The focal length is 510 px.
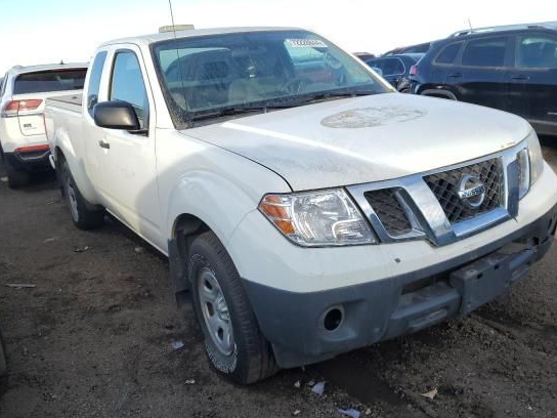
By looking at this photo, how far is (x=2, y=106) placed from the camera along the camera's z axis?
298 inches

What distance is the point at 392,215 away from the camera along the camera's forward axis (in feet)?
7.12

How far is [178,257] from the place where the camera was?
298 cm

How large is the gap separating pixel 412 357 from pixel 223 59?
2167 millimetres

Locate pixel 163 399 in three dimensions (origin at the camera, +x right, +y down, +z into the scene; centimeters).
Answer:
(-60, 98, 267)

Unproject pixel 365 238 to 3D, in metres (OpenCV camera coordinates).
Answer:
(0.36, 0.12, 2.10)

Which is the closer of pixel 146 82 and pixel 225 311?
pixel 225 311

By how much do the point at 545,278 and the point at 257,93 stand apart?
232cm

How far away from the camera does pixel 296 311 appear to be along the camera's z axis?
6.75 feet

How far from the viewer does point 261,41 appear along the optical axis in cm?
362

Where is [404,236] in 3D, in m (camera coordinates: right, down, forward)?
(0.53, 0.11, 2.14)

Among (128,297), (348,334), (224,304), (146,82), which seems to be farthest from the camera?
(128,297)

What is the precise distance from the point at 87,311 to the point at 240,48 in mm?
2184

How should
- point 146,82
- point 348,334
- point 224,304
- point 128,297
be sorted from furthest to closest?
point 128,297 → point 146,82 → point 224,304 → point 348,334

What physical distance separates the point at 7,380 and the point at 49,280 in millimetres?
1567

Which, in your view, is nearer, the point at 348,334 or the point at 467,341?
the point at 348,334

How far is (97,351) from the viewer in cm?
319

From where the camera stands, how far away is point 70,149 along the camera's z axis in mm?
4961

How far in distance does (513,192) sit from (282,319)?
4.26ft

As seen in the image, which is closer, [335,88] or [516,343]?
[516,343]

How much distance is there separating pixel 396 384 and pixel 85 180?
134 inches

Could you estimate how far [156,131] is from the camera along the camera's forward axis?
3061 mm

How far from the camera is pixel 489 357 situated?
2.72 m
